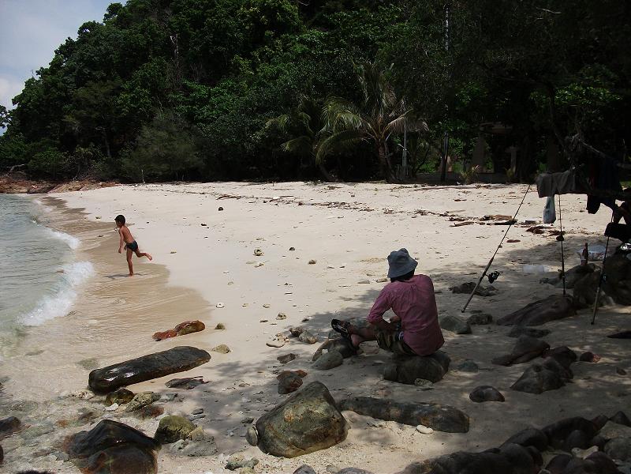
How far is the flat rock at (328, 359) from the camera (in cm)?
514.5
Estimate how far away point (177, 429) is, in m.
4.008
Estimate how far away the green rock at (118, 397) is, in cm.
487.1
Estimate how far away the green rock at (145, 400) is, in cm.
473.4
